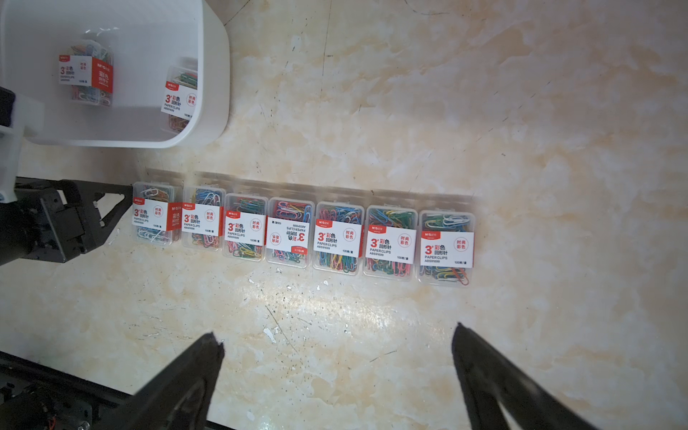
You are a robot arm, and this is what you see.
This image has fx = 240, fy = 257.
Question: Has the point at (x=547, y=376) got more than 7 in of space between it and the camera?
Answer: yes

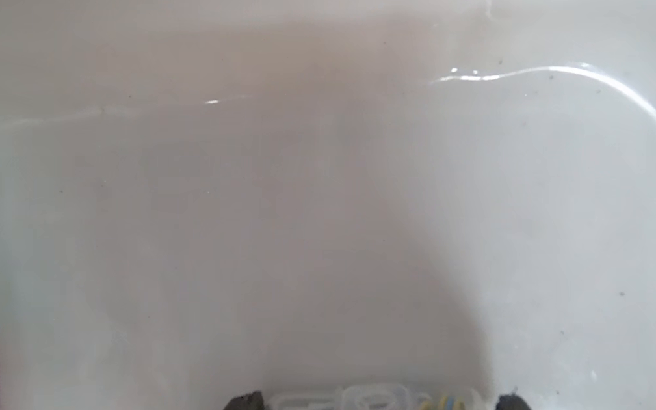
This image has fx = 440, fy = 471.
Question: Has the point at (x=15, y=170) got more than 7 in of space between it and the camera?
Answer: no

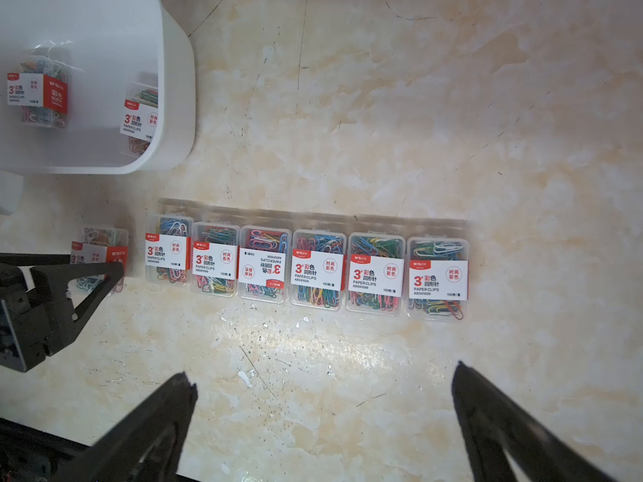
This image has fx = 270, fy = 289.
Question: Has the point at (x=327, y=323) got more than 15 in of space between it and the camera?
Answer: no

